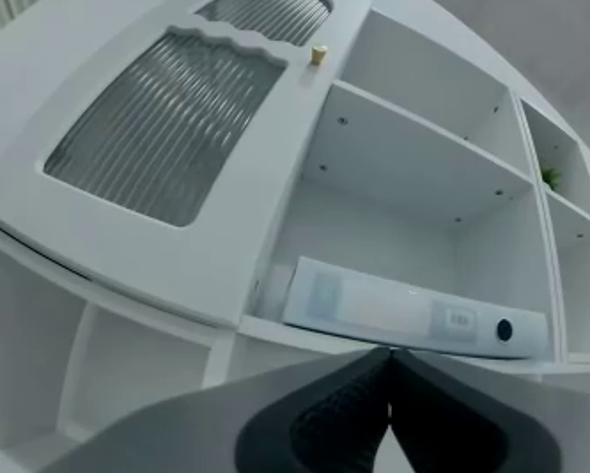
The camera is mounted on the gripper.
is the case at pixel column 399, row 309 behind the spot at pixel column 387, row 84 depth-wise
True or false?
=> False.
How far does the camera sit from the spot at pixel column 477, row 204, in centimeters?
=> 42.9
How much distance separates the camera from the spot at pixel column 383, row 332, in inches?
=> 8.3
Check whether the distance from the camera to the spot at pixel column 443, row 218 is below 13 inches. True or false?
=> False.
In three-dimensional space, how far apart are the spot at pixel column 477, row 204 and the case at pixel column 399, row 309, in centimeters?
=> 35.4
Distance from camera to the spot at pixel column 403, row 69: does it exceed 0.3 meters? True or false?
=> True.
